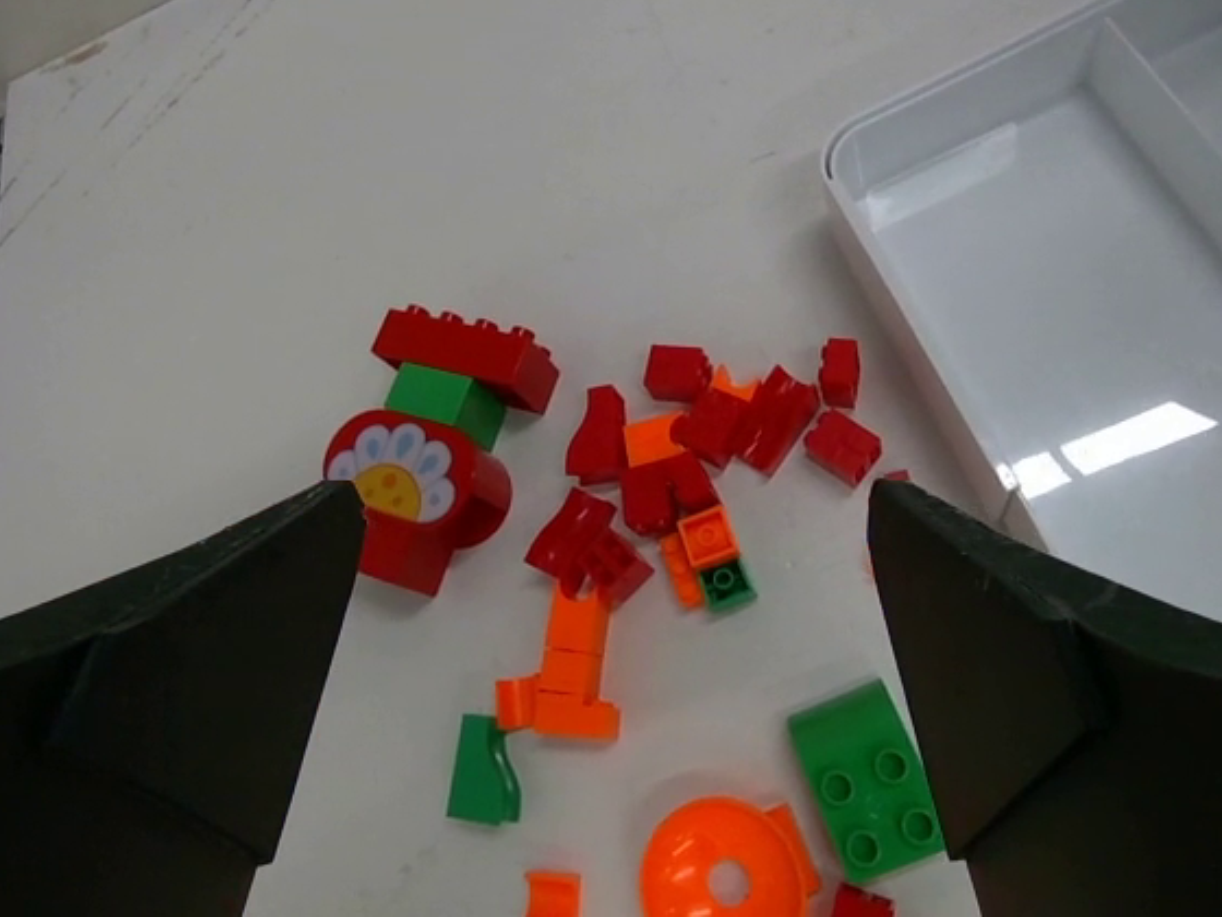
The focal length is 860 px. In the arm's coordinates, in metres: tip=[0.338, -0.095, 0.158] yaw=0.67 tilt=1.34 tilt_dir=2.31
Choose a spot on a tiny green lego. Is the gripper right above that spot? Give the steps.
Tiny green lego: pixel (856, 752)
Spot straight below the gripper: (751, 637)
Error right in the picture ~ 0.030 m
Error up in the picture ~ -0.036 m
Picture right, in the arm's axes = (cos(yaw), sin(yaw)) = (cos(0.67), sin(0.67)) = (0.784, 0.621)
Picture up, in the arm's axes = (-sin(yaw), cos(yaw)) = (-0.621, 0.784)
Move = error right * picture right + error up * picture up = 0.030 * (0.784, 0.621) + (-0.036) * (-0.621, 0.784) = (0.046, -0.010) m
New position = tip + move = (0.338, -0.095) + (0.046, -0.010) = (0.384, -0.105) m
Length of the move = sqrt(0.046**2 + (-0.010)**2) = 0.047 m
Lined up (within 0.02 m)? 0.047 >= 0.02, so no
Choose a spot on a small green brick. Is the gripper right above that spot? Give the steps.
Small green brick: pixel (725, 584)
Spot straight below the gripper: (751, 637)
Error right in the picture ~ -0.006 m
Error up in the picture ~ 0.016 m
Picture right, in the arm's axes = (cos(yaw), sin(yaw)) = (cos(0.67), sin(0.67)) = (0.784, 0.621)
Picture up, in the arm's axes = (-sin(yaw), cos(yaw)) = (-0.621, 0.784)
Move = error right * picture right + error up * picture up = -0.006 * (0.784, 0.621) + 0.016 * (-0.621, 0.784) = (-0.015, 0.009) m
New position = tip + move = (0.338, -0.095) + (-0.015, 0.009) = (0.323, -0.086) m
Length of the move = sqrt((-0.015)**2 + 0.009**2) = 0.017 m
Lined up (within 0.02 m)? 0.017 < 0.02, so yes
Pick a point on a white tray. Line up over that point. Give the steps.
White tray: pixel (1087, 223)
Spot straight below the gripper: (751, 637)
Error right in the picture ~ 0.125 m
Error up in the picture ~ 0.129 m
Picture right, in the arm's axes = (cos(yaw), sin(yaw)) = (cos(0.67), sin(0.67)) = (0.784, 0.621)
Picture up, in the arm's axes = (-sin(yaw), cos(yaw)) = (-0.621, 0.784)
Move = error right * picture right + error up * picture up = 0.125 * (0.784, 0.621) + 0.129 * (-0.621, 0.784) = (0.018, 0.179) m
New position = tip + move = (0.338, -0.095) + (0.018, 0.179) = (0.356, 0.084) m
Length of the move = sqrt(0.018**2 + 0.179**2) = 0.180 m
Lined up to begin with (within 0.02 m)? 0.180 >= 0.02, so no
